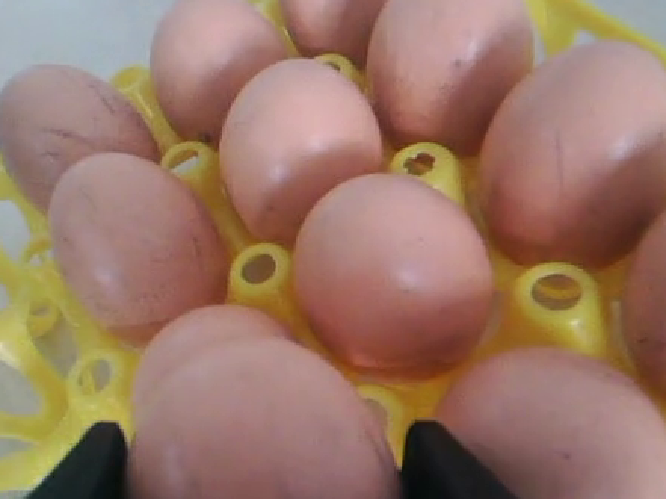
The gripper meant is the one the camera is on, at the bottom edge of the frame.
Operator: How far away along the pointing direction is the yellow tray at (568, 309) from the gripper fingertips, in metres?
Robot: Something like 0.028 metres.
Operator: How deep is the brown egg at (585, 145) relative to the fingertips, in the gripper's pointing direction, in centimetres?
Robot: 4.2 centimetres forward.
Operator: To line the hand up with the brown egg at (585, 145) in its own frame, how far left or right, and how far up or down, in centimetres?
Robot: It's 6.2 centimetres right and 4.5 centimetres up in the gripper's frame.
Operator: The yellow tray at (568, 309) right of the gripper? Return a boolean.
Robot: true
